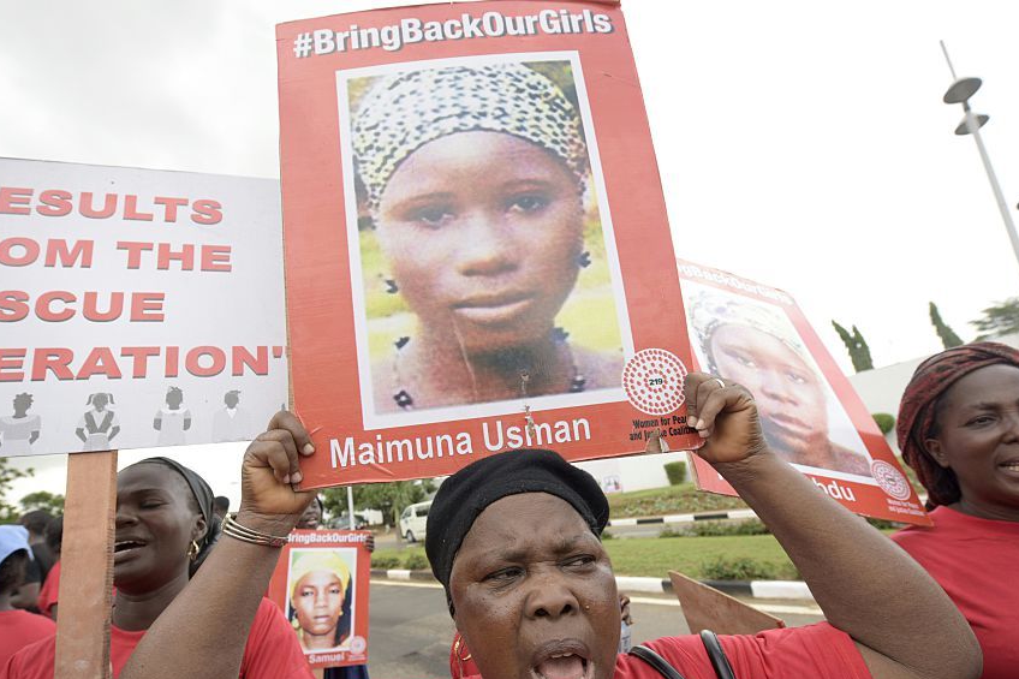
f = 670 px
Input: please estimate depth for the wooden stick located at column 85, row 583
Give it in cm. Reply in plain English.
Output: 62.1 centimetres, roughly.
Input: depth of the photo of girl located at column 477, row 237
Give it in cm. Reply in plain English.
Output: 65.7 centimetres or so.
Input: How far would I have to move to get from the wooden stick located at column 85, row 583 to the photo of girl located at column 477, row 237 in a straight line? Give it in cm. Reply in plain English.
Output: Roughly 49.0 centimetres in a straight line.
Input: Let me know the depth of the surface at column 425, row 27. Give it in cm. Reply in plain English.
Output: It's 69.8 centimetres away.
Input: Compute the depth of the surface at column 109, row 411 in camera coordinates. Give it in cm. Reply in plain English.
Output: I'd say 66.2 centimetres.
Input: Along the viewing direction, how far away is the surface at column 439, row 16? Give it in cm. Reply in plain English.
Output: Somewhere near 69.8 centimetres.
Input: What distance separates the surface at column 456, row 246 from the camera? Give it in cm. Reply in plain English.
Output: Its depth is about 65.4 centimetres.
